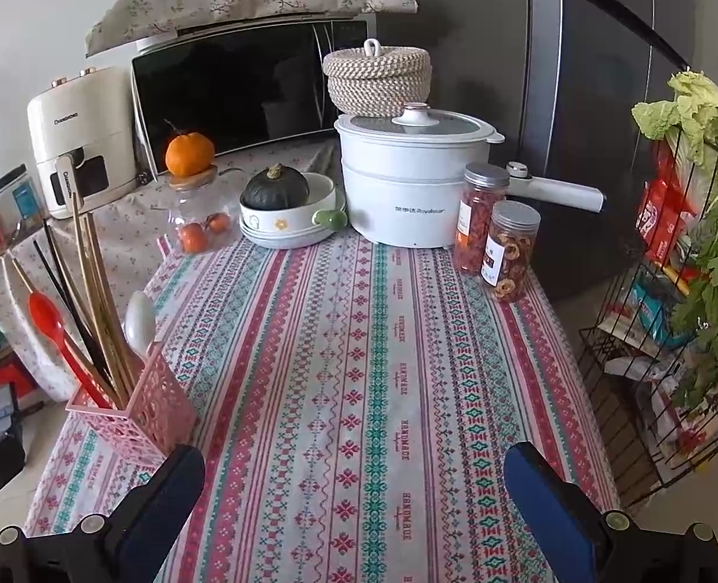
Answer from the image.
Depth-wise, how much farther is the surface at (328, 128) than the surface at (410, 258) in meters? Digits only. 0.174
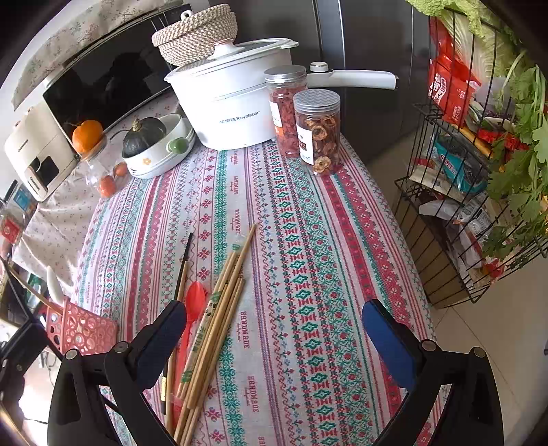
Depth-wise, how much farther is the surface at (184, 209) than the surface at (187, 380) in meters? Digits only. 0.134
